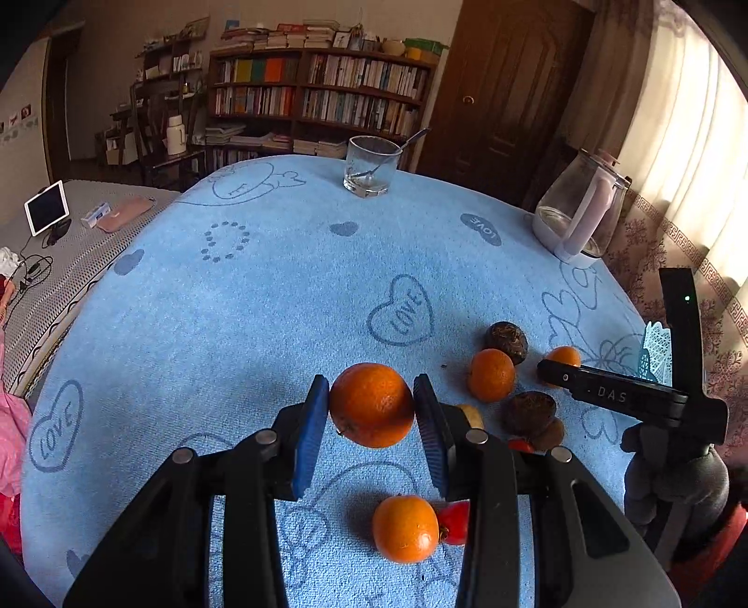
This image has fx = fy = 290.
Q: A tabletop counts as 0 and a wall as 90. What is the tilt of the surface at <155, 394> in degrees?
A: 0 degrees
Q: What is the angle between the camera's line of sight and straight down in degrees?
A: 44 degrees
